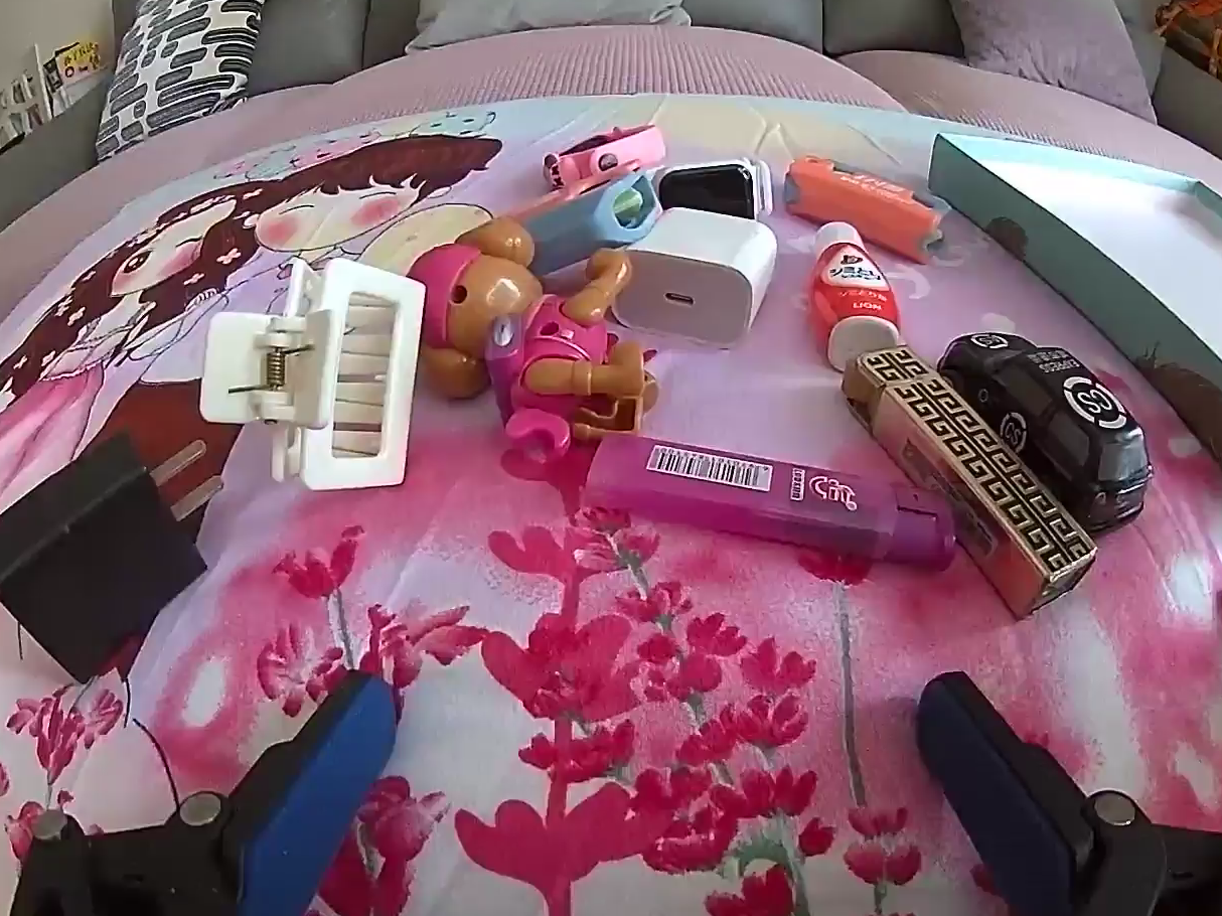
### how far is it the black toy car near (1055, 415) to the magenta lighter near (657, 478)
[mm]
roughly 96 millimetres

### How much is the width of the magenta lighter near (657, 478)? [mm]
roughly 17 millimetres

